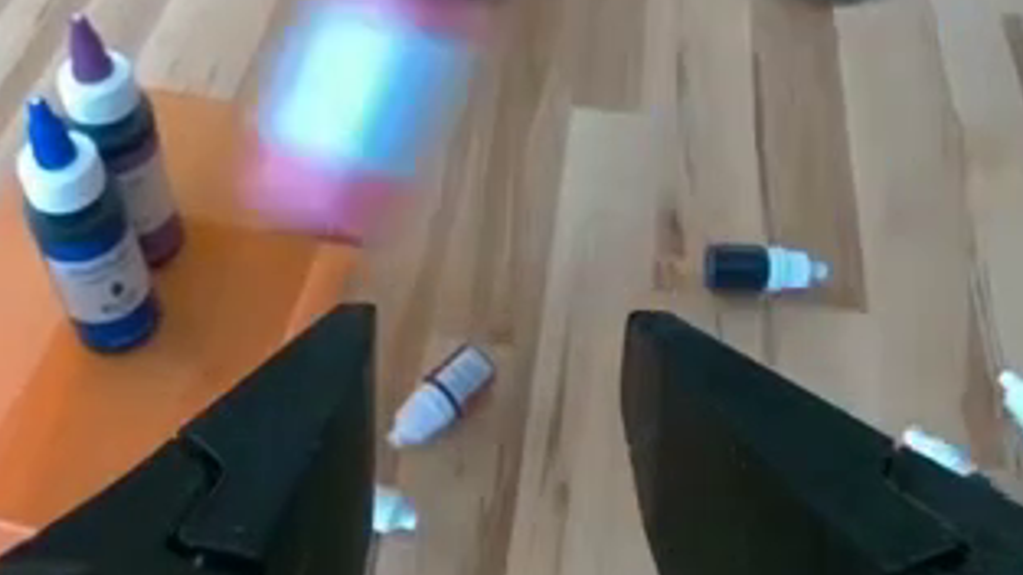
[request] Give me the depth of the orange tray. Report lengths in cm. Roughly is fine.
[reply] 40 cm from the camera.
[request] Before I do anything, I need to know how wide the blue-capped bottle at column 93, row 253 is. Report lengths in cm. Roughly is fine.
[reply] Looks like 3 cm.
[request] Along the viewing direction, how far away is the purple-capped bottle at column 99, row 89? Report lengths in cm. Roughly is fine.
[reply] Estimated at 39 cm.
